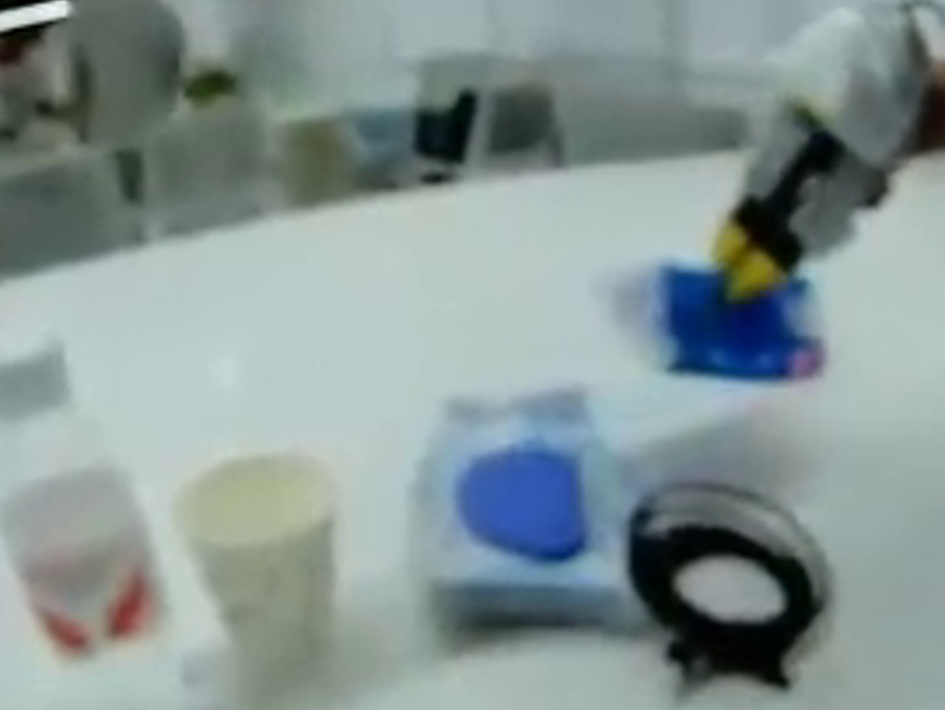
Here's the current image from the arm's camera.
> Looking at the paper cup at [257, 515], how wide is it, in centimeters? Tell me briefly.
A grasp on the paper cup at [257, 515] requires a jaw opening of about 5.5 centimeters.
